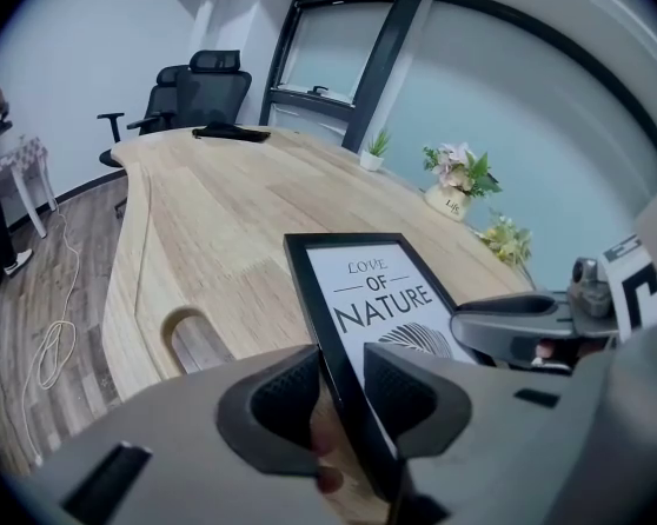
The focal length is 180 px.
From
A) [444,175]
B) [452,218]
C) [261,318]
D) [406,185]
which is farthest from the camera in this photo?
[406,185]

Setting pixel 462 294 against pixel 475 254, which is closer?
pixel 462 294

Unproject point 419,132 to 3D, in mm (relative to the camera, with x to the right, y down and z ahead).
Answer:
(457, -663, 707)

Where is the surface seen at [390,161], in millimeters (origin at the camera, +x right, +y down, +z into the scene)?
(345, -571, 880)

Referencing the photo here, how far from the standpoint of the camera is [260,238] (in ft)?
0.564

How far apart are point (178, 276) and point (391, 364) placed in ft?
0.532

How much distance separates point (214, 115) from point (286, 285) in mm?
1384

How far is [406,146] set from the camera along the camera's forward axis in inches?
30.88

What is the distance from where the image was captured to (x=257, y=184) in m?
0.245

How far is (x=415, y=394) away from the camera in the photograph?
64mm

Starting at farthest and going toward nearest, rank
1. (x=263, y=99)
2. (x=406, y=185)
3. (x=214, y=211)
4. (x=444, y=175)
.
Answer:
(x=263, y=99) > (x=406, y=185) > (x=444, y=175) > (x=214, y=211)

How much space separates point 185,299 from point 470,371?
0.175m

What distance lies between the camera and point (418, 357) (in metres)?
0.081

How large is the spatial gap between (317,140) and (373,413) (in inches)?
30.17

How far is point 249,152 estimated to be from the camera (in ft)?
1.100

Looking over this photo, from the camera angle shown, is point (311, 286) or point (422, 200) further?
point (422, 200)

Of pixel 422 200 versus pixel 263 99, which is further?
pixel 263 99

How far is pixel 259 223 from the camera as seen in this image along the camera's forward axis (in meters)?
0.187

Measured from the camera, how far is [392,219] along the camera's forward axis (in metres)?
0.284

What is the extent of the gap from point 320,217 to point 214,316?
0.166 m

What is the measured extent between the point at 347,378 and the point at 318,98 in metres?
1.368

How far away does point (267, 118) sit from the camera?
121.5 centimetres

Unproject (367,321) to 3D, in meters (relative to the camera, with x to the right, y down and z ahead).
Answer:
(0.030, 0.046, 0.132)
